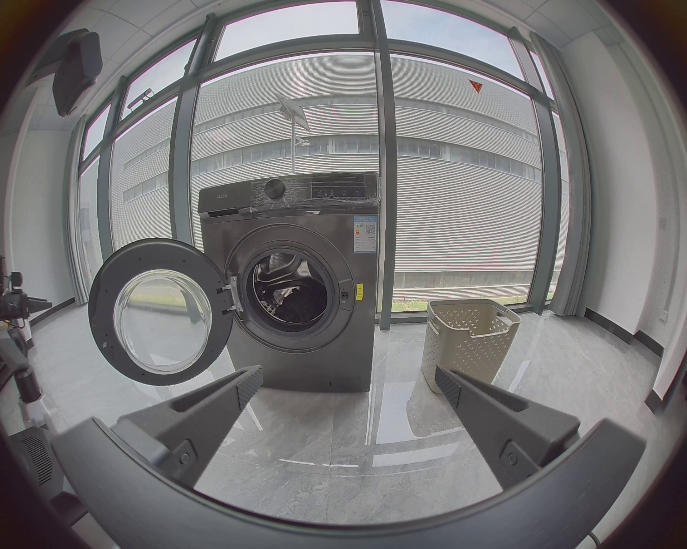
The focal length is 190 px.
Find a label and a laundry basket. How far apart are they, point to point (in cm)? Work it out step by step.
Label: pixel (363, 223), depth ≈ 51.3 cm
Laundry basket: pixel (468, 338), depth ≈ 55.9 cm
Gap across the image ≈ 53.2 cm
Depth gap = 55.9 - 51.3 = 4.6 cm
Total distance = √(gap across the image² + depth gap²) = √(53.2² + 4.6²) = 53.4 cm
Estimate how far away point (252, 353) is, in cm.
65.2
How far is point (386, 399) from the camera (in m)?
0.670
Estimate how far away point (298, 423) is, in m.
0.563
